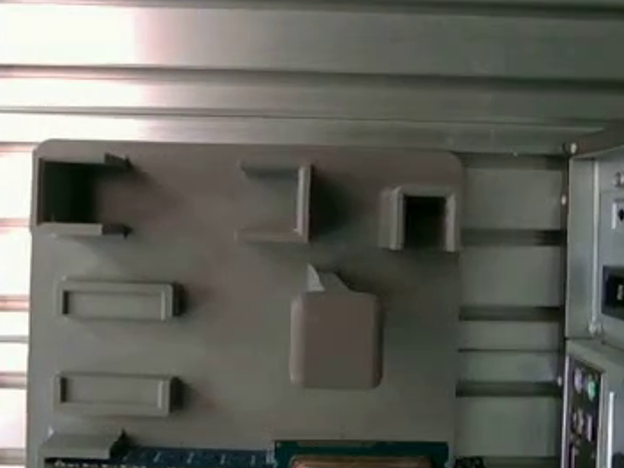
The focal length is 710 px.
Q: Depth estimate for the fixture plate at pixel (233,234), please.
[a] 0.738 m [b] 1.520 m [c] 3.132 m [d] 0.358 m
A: [d]
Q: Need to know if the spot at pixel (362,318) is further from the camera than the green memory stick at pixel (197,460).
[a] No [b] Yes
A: [a]
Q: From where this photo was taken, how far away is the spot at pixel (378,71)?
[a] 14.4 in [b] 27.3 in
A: [a]
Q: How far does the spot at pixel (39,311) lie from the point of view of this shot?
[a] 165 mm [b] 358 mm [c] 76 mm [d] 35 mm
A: [b]
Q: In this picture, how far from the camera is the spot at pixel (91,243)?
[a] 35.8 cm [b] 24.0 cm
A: [a]
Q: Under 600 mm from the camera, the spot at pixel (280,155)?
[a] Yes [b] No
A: [a]
